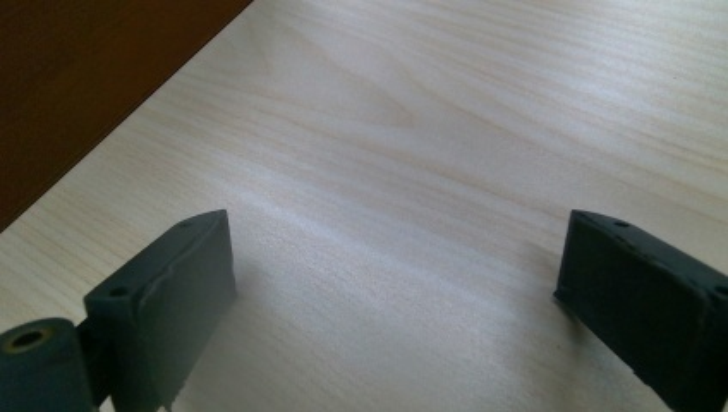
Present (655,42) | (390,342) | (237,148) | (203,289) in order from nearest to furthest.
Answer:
(203,289)
(390,342)
(237,148)
(655,42)

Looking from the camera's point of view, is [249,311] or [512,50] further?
[512,50]

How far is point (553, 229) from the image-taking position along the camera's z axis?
109 millimetres

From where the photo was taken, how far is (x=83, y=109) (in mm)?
115

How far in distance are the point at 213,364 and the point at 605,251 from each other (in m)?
0.093

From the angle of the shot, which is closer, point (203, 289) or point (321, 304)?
point (203, 289)

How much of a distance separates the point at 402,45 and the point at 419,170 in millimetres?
57

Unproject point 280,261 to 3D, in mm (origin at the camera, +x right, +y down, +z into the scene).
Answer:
(-23, 16, 105)

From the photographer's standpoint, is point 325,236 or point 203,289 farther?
point 325,236

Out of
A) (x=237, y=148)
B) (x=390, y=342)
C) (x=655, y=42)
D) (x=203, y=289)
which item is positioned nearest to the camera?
(x=203, y=289)

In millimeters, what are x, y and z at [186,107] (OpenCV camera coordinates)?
(-63, -35, 131)

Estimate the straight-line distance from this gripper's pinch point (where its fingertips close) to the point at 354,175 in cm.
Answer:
2.0

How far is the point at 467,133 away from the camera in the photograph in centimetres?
12.5

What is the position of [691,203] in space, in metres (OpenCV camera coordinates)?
(0.099, -0.001, 0.112)

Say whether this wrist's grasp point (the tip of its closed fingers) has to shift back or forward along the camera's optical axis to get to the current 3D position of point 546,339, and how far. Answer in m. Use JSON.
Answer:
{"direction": "back", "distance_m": 0.018}

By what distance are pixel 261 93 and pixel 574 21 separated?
0.127 metres

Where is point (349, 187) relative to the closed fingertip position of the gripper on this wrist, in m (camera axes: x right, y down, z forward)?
(-0.013, -0.012, 0.003)

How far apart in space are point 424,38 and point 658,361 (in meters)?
0.126

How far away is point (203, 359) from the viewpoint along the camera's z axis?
0.306 ft

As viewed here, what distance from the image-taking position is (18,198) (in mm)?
110

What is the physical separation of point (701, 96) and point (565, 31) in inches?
2.05

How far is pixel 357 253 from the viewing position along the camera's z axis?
4.17 inches

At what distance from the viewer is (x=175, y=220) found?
0.112 meters

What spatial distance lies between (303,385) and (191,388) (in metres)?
0.027

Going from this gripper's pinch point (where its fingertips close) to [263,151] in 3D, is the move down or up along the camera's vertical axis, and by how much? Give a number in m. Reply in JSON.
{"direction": "up", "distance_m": 0.024}

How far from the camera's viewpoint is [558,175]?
0.383ft

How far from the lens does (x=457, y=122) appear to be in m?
0.127
